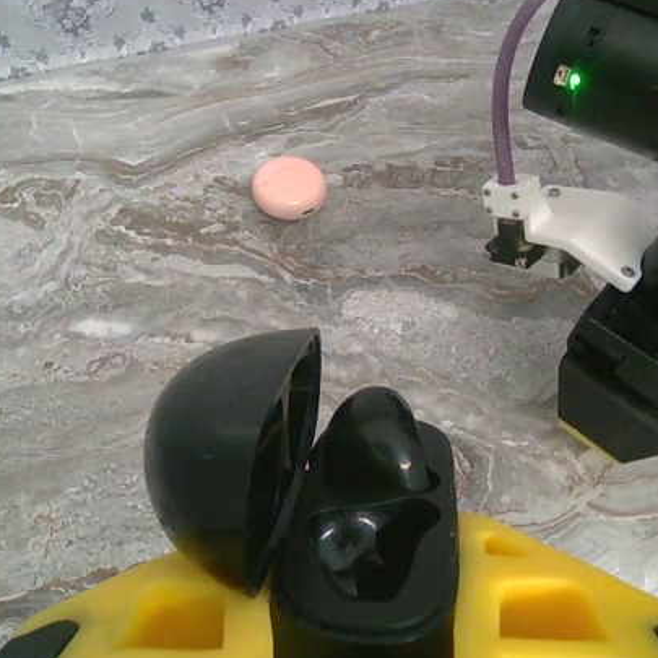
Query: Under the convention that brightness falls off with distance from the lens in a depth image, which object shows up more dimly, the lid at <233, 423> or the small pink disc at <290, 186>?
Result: the small pink disc
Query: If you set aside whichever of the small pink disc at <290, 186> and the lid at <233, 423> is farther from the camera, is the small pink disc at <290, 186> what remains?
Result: no
